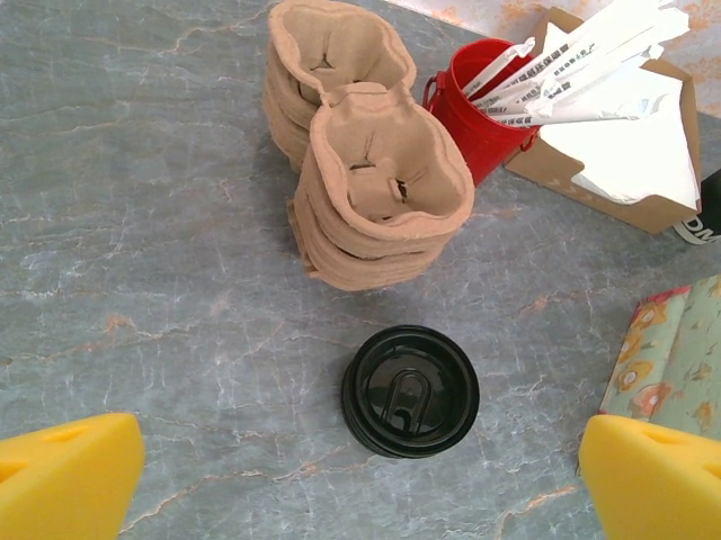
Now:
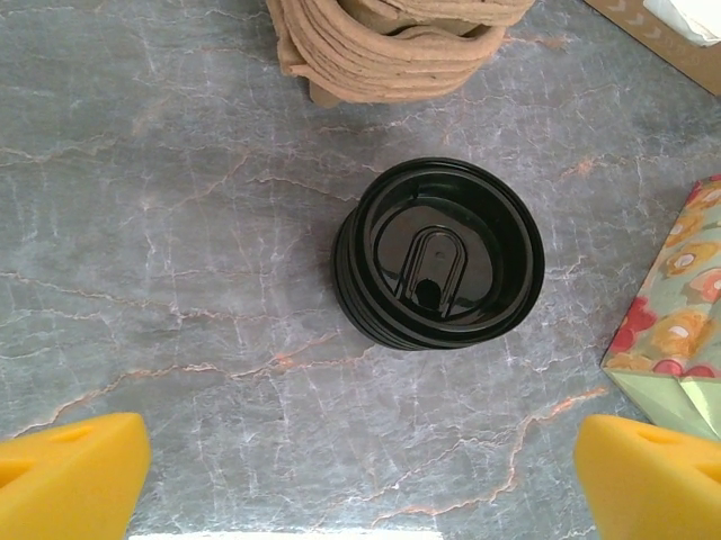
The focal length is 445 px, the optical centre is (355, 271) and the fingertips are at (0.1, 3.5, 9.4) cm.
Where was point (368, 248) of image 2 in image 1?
[360, 389]
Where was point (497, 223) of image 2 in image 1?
[449, 365]
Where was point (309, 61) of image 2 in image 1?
[319, 270]
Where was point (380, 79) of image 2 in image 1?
[364, 280]
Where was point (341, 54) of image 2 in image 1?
[338, 270]
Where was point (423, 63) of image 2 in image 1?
[389, 270]
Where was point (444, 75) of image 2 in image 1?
[407, 272]
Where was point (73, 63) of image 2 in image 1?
[177, 274]
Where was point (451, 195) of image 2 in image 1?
[417, 347]
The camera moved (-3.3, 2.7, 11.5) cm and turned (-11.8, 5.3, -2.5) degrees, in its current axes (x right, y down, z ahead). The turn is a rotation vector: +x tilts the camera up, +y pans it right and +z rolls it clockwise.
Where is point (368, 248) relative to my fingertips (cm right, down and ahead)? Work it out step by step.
Same point in image 1: (360, 389)
Lens distortion: small
Without the rotation = (360, 389) rotated by (11.8, -5.3, 2.5) degrees = (316, 294)
Shift in x = 316 - 368 = -52 px
Pixels from centre = 316 - 355 = -39 px
Depth = (focal length * move right - pixels from centre * move ahead) / shift = (445 * (-3.3) - (-39) * 11.5) / (-52) = (-1468.5 - (-448.5)) / (-52) = -1020 / (-52) = 19.6 cm
Right of the camera = (x - centre x) * depth / focal length = (368 - 355) * 19.6 / 445 = 0.6 cm
Down from the camera = (y - centre y) * depth / focal length = (248 - 271) * 19.6 / 445 = -1.0 cm
From the fingertips = (right, down, depth) - fingertips = (0.6, -1.0, 19.6) - (0.1, 3.5, 9.4) = (0.5, -4.5, 10.2) cm
Would closing now pinch that exact spot? no
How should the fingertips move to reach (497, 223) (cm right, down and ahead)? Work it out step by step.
Same point in image 1: (449, 365)
Lens distortion: small
Without the rotation = (449, 365) rotated by (11.8, -5.3, 2.5) degrees = (403, 274)
Shift in x = 403 - 497 = -94 px
Pixels from centre = 403 - 355 = 48 px
Depth = (focal length * move right - pixels from centre * move ahead) / shift = (445 * (-3.3) - 48 * 11.5) / (-94) = (-1468.5 - 552) / (-94) = -2020.5 / (-94) = 21.5 cm
Right of the camera = (x - centre x) * depth / focal length = (497 - 355) * 21.5 / 445 = 6.9 cm
Down from the camera = (y - centre y) * depth / focal length = (223 - 271) * 21.5 / 445 = -2.3 cm
From the fingertips = (right, down, depth) - fingertips = (6.9, -2.3, 21.5) - (0.1, 3.5, 9.4) = (6.8, -5.8, 12.1) cm
Would closing now pinch that exact spot? no
